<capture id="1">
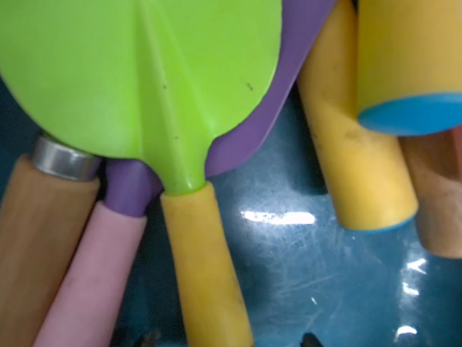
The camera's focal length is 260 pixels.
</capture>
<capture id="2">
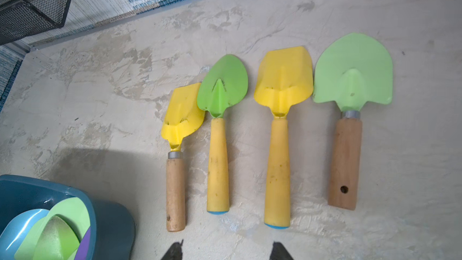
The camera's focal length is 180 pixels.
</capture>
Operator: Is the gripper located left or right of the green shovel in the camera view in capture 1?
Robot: Right.
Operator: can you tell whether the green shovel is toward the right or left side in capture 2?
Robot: Right.
